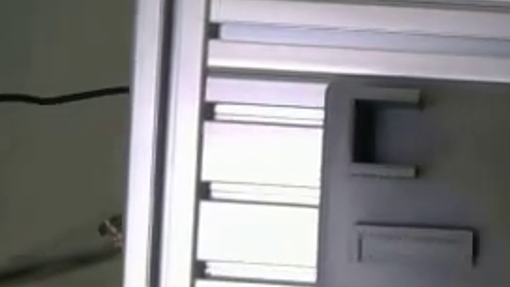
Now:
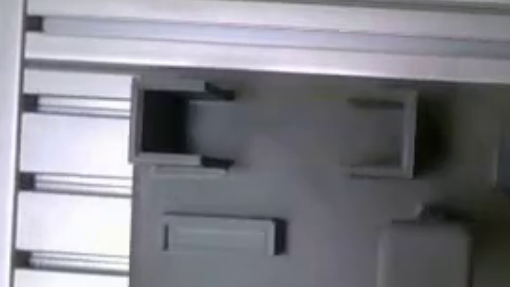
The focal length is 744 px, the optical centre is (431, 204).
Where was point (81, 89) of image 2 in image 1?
[263, 97]
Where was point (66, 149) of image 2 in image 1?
[246, 158]
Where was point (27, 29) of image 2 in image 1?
[209, 36]
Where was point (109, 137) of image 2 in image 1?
[292, 146]
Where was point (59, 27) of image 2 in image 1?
[240, 34]
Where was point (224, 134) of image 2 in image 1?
[414, 143]
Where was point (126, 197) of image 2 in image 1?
[311, 207]
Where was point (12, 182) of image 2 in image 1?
[192, 193]
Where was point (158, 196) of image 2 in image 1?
[348, 206]
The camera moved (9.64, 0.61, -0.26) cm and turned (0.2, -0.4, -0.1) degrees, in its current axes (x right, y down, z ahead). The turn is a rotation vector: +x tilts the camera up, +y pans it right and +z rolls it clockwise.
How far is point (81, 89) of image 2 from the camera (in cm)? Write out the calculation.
In image 1: (263, 97)
Lens distortion: small
With the camera's turn undone = (263, 97) rotated by (-0.2, 0.4, 0.1) degrees = (269, 100)
Parallax in x = 269 - 81 = 188 px
Pixels from centre = 269 - 431 = -162 px
Depth = (focal length * move right - pixels from centre * move ahead) / parallax = (744 * 9.64 - (-162) * (-0.26)) / 188 = (7172.16 - 42.12) / 188 = 7130.04 / 188 = 37.9 cm
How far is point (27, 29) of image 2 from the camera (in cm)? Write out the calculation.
In image 1: (209, 36)
Lens distortion: too large to triangulate
Depth ≈ 37.0 cm
